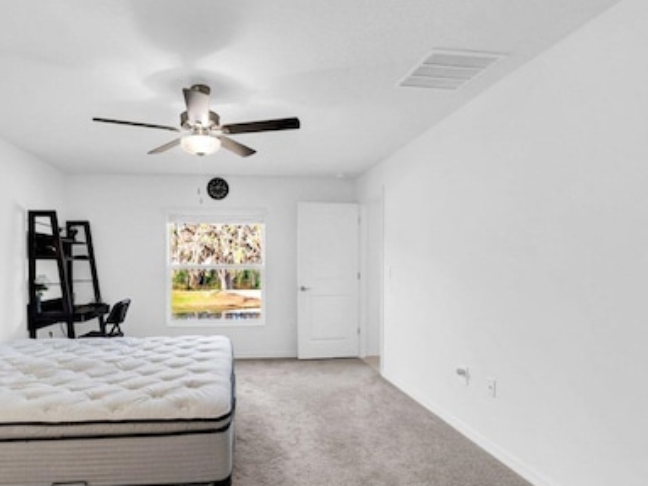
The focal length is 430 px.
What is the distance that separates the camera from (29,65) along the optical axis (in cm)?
231

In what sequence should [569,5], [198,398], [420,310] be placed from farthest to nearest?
[420,310] → [569,5] → [198,398]

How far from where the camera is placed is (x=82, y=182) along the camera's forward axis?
501 centimetres

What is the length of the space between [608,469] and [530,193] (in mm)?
1442

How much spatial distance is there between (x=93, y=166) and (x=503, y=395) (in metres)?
4.55

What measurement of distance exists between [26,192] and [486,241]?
413cm

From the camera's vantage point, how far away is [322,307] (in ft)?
18.1

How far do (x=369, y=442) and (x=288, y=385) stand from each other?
146 cm

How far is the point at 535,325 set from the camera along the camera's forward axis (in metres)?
2.63

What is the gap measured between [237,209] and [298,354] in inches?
79.2

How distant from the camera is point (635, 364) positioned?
2.05 metres

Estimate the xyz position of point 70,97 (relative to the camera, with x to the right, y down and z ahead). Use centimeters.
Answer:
(-174, -99, 277)

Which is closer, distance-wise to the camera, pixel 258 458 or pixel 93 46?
pixel 93 46

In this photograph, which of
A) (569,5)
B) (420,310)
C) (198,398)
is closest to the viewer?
(198,398)

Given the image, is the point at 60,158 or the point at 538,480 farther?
the point at 60,158

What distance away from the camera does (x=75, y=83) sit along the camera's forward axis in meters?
2.57

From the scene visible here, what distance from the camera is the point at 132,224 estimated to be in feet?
16.8

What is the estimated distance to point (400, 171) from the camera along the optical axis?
4.50 meters

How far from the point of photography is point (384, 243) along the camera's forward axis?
4.81 m

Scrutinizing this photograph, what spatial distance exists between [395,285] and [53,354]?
3188mm

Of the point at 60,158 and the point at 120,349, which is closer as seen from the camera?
the point at 120,349

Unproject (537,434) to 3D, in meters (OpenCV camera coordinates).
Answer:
(1.16, 1.08, 2.56)

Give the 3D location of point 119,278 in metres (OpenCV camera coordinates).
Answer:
(-2.61, 0.45, 5.08)
